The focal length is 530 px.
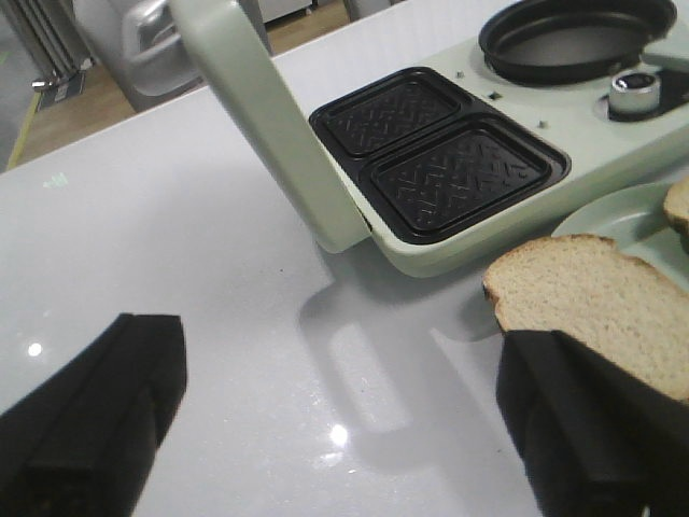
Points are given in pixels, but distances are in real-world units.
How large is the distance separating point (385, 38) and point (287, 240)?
1.344 feet

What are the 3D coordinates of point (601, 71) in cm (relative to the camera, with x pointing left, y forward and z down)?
(-20.8, 43.3, -13.3)

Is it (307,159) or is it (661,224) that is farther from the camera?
(661,224)

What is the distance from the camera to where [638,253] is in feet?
1.196

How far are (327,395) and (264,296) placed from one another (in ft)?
0.389

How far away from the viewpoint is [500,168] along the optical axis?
39.6 cm

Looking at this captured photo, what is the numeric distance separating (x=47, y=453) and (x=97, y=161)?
2.443 feet

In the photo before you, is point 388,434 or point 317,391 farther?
point 317,391

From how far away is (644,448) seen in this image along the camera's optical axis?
7.2 cm

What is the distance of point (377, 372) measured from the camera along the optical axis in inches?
14.31

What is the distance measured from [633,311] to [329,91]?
48.0 centimetres

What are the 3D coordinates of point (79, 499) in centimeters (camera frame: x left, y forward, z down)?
(3.4, 6.7, 3.3)

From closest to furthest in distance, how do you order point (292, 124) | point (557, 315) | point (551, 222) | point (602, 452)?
point (602, 452) < point (292, 124) < point (557, 315) < point (551, 222)

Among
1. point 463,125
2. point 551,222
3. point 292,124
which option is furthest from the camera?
point 463,125

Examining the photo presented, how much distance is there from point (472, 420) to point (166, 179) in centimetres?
47.5

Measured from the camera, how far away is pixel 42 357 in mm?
473

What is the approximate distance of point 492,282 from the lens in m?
0.344

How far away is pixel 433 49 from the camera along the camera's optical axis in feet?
2.275

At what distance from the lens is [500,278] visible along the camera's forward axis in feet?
1.136

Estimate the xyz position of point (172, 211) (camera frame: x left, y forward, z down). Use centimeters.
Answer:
(19.2, 58.7, -2.6)

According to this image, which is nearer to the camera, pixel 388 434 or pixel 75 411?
pixel 75 411

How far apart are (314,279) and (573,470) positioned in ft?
1.231

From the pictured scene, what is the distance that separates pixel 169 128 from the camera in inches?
29.49
